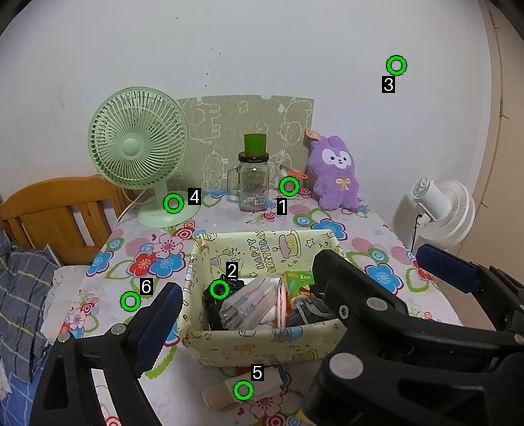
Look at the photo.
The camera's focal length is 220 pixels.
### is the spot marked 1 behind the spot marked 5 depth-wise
Yep

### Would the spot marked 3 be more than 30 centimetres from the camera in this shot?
Yep

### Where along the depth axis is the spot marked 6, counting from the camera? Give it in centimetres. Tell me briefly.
Looks like 28.6 centimetres.

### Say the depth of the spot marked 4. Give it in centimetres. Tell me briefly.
About 52.7 centimetres from the camera.

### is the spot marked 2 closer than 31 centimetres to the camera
Yep

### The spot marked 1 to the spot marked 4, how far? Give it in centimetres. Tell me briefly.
31.5 centimetres

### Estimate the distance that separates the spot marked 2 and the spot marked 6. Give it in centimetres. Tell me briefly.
Roughly 17.7 centimetres.

